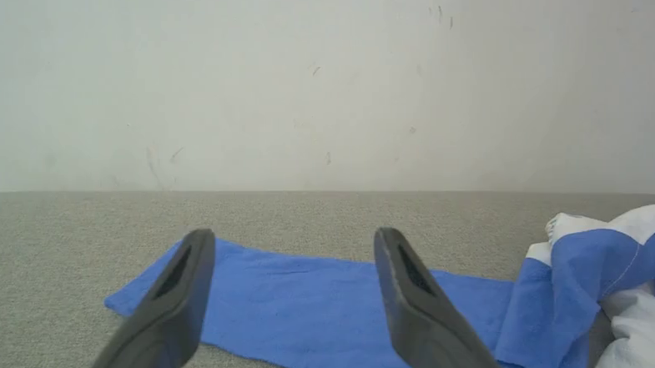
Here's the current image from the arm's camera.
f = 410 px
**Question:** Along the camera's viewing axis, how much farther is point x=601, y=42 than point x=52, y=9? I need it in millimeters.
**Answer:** 119mm.

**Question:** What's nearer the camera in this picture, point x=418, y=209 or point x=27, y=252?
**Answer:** Point x=27, y=252.

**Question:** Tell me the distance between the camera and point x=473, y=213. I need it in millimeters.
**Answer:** 464mm.

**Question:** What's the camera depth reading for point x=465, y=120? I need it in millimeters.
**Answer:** 637mm.

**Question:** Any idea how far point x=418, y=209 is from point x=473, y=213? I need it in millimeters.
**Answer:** 61mm.

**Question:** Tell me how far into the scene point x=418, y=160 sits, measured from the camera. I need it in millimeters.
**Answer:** 657mm.

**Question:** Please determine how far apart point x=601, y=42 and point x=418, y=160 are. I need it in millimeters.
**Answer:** 312mm.

